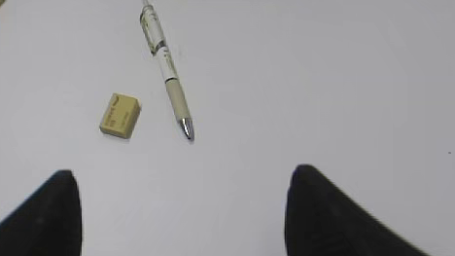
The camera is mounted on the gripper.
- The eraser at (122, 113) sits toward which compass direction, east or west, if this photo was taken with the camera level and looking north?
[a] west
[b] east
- a
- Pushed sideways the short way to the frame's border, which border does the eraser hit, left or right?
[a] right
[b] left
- b
